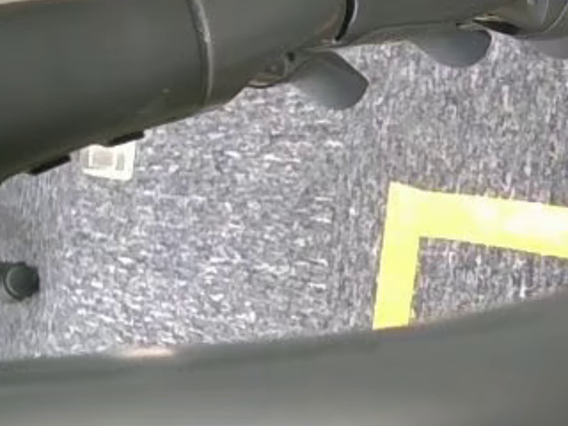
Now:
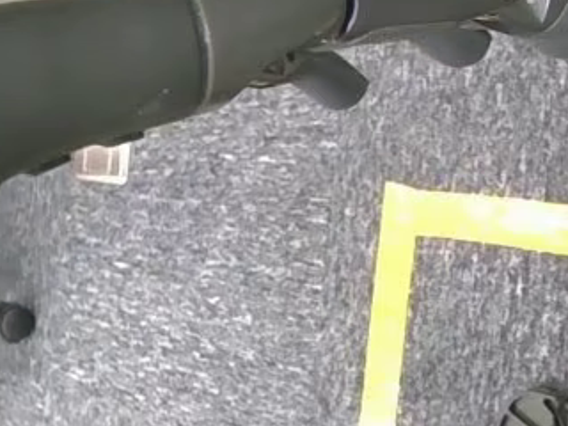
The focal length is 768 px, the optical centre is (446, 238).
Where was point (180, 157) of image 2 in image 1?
[185, 153]
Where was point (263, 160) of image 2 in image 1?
[268, 158]
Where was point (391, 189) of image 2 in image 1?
[395, 189]
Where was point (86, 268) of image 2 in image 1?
[90, 263]
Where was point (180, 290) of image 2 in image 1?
[184, 286]
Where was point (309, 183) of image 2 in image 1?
[314, 182]
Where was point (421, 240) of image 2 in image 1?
[425, 241]
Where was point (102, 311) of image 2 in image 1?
[106, 306]
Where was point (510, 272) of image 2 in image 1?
[514, 275]
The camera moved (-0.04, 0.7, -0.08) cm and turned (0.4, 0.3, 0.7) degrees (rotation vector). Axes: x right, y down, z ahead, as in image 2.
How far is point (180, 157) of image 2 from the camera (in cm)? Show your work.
Match in image 1: (185, 153)
Lens distortion: small
With the camera's turn undone = (185, 153) rotated by (-0.4, -0.3, -0.7) degrees = (180, 161)
Parallax in y = 161 - 157 = 4 px, too small to triangulate
Estimated depth ≈ 94.4 cm
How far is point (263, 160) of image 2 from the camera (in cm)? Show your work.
Match in image 1: (268, 158)
Lens distortion: small
With the camera's turn undone = (268, 158) rotated by (-0.4, -0.3, -0.7) degrees = (263, 166)
Parallax in y = 166 - 160 = 6 px, too small to triangulate
Estimated depth ≈ 87.5 cm
